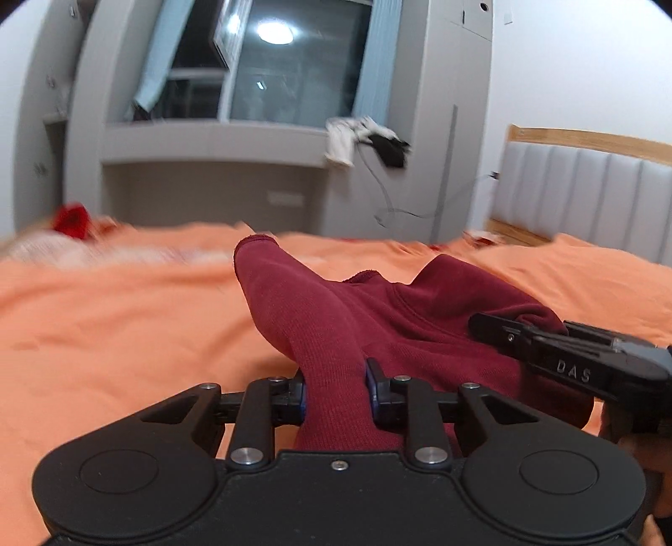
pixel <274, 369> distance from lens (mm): 305
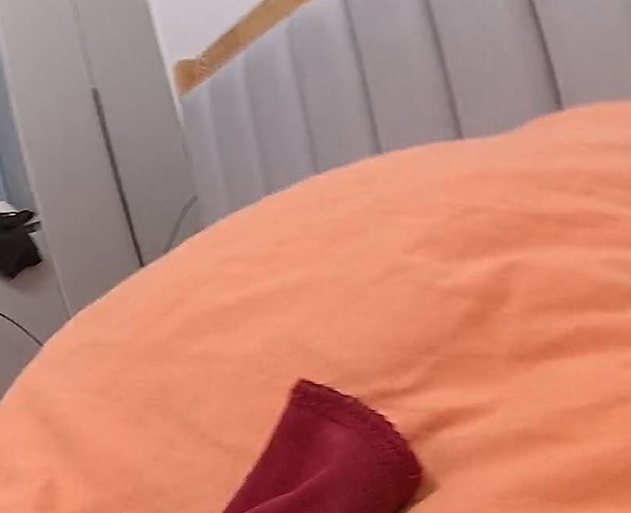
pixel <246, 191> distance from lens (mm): 1216
